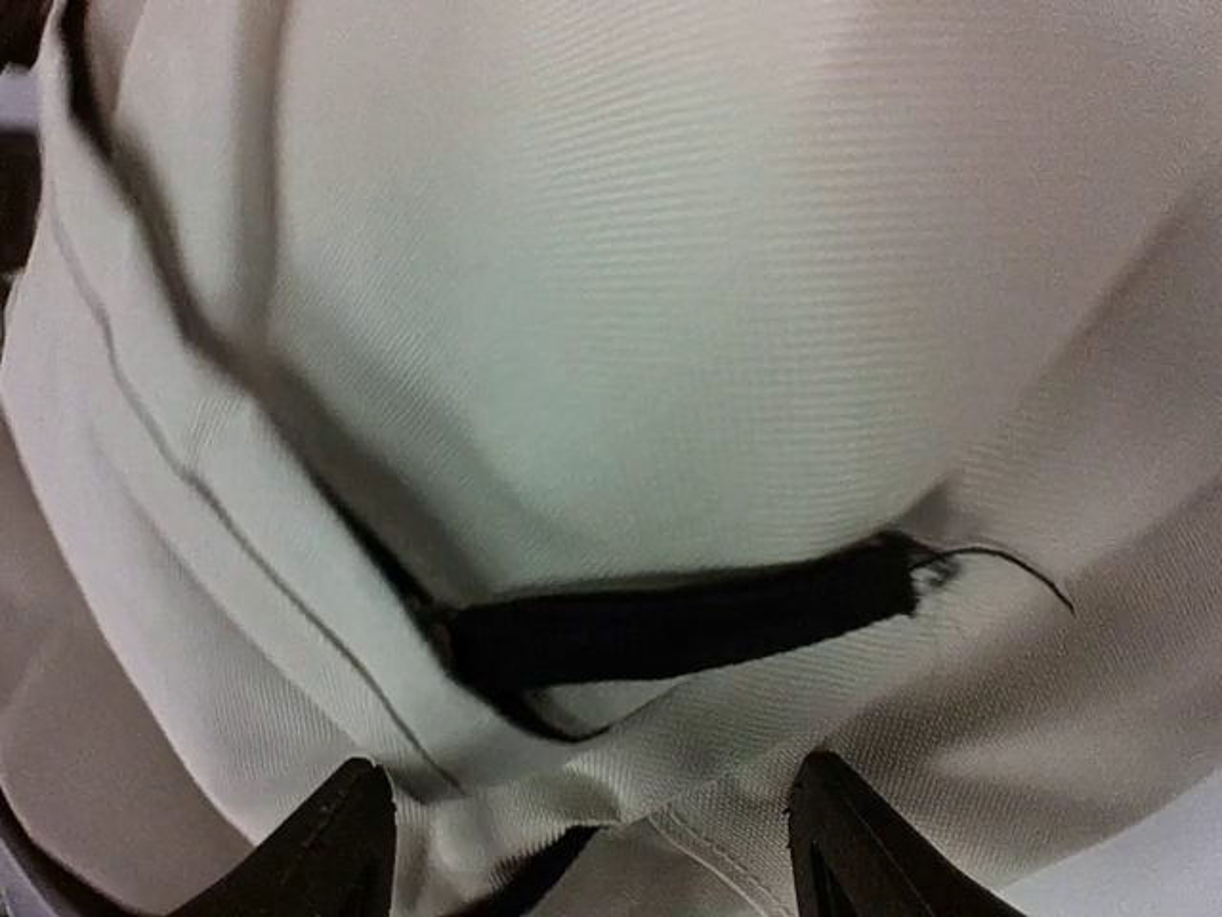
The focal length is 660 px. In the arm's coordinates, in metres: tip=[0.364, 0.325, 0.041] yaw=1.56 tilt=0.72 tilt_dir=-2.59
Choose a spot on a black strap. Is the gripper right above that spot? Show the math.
Black strap: pixel (638, 635)
Spot straight below the gripper: (646, 761)
Gap right in the picture ~ 0.004 m
Gap up in the picture ~ 0.025 m
Picture right, in the arm's axes = (cos(yaw), sin(yaw)) = (cos(1.56), sin(1.56)) = (0.011, 1.000)
Picture up, in the arm's axes = (-sin(yaw), cos(yaw)) = (-1.000, 0.011)
Move = gap right * picture right + gap up * picture up = 0.004 * (0.011, 1.000) + 0.025 * (-1.000, 0.011) = (-0.025, 0.004) m
Goal = tip + move = (0.364, 0.325) + (-0.025, 0.004) = (0.339, 0.329) m
Distance to move = sqrt((-0.025)**2 + 0.004**2) = 0.025 m
Lined up (within 0.02 m)? 0.025 >= 0.02, so no
